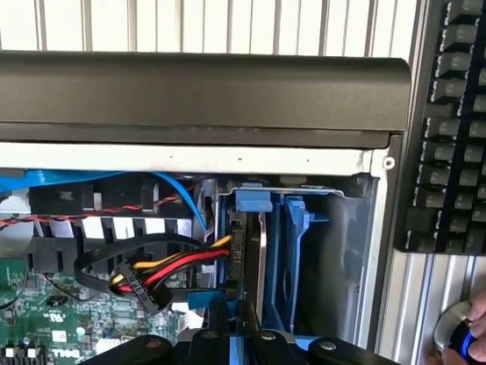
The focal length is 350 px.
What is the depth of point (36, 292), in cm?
32.3
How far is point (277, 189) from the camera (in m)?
0.160
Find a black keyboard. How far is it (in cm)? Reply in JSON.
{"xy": [444, 221], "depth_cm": 28.8}
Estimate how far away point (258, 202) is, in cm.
15.7
